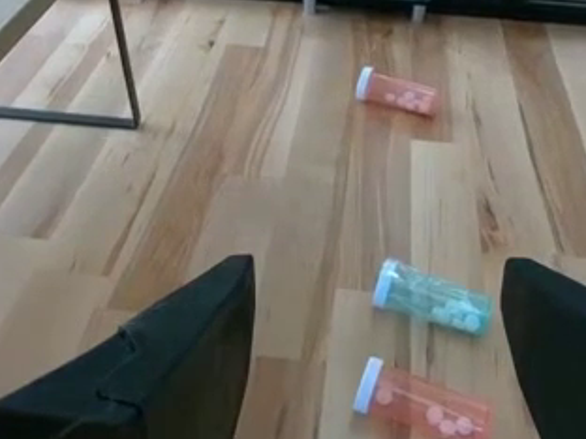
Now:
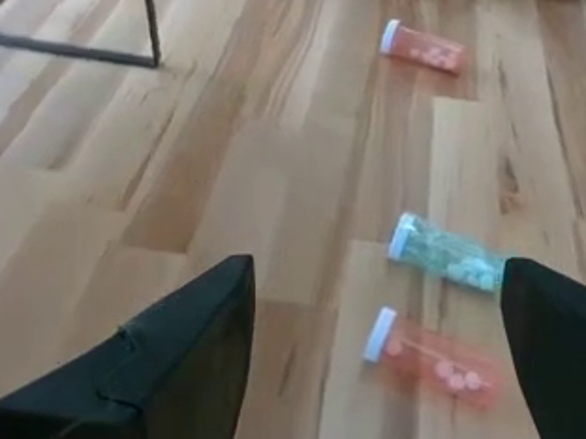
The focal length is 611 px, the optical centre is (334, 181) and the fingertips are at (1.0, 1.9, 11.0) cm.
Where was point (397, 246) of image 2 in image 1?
[381, 294]
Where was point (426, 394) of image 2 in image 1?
out of view
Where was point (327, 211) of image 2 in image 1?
[311, 262]
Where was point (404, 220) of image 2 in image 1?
[387, 267]
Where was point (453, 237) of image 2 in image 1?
[436, 281]
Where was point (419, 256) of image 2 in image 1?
[404, 302]
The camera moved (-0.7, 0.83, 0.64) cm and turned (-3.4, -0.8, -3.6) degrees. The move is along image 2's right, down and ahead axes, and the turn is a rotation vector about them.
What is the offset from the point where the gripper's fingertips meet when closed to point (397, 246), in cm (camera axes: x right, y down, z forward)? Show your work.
Match in image 1: (381, 294)
Lens distortion: small
Corrected for the turn = (381, 294) rotated by (3.4, 0.8, 3.6) degrees = (383, 260)
Disparity in x = 383 - 397 = -14 px
Pixels from centre = 383 - 334 = 49 px
Depth = (focal length · move right - pixels from centre · move ahead) / disparity = (611 · (-0.7) - 49 · 0.64) / (-14) = (-427.7 - 31.36) / (-14) = -459.06 / (-14) = 32.8 cm
Right of the camera = (x - centre x) · depth / focal length = (397 - 334) · 32.8 / 611 = 3.4 cm
Down from the camera = (y - centre y) · depth / focal length = (246 - 181) · 32.8 / 611 = 3.5 cm
Offset = (right, down, depth) - fingertips = (3.4, 3.5, 32.8) - (1.0, 1.9, 11.0) = (2.4, 1.6, 21.8) cm
Would closing now pinch that exact spot? no
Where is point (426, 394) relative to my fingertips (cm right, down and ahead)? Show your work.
Match in image 1: out of view, so can't triangulate
Depth ≈ 29.0 cm
Right of the camera = (x - centre x) · depth / focal length = (426 - 334) · 29.0 / 611 = 4.4 cm
Down from the camera = (y - centre y) · depth / focal length = (394 - 181) · 29.0 / 611 = 10.1 cm
Offset = (right, down, depth) - fingertips = (4.4, 10.1, 29.0) - (1.0, 1.9, 11.0) = (3.4, 8.2, 18.0) cm
Would closing now pinch that exact spot? no
